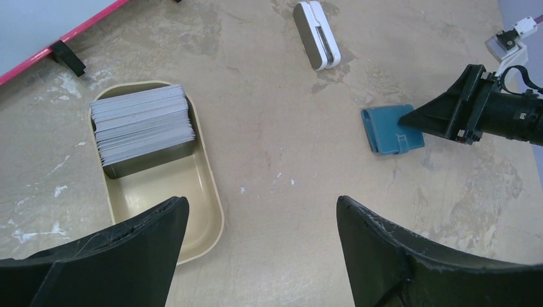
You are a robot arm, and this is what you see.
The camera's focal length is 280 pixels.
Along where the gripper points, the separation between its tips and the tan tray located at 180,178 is 11.5 cm.
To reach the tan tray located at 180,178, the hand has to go left.
